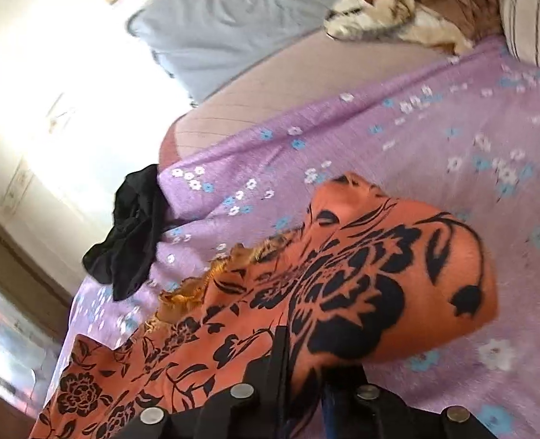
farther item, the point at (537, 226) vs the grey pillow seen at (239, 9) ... The grey pillow seen at (239, 9).
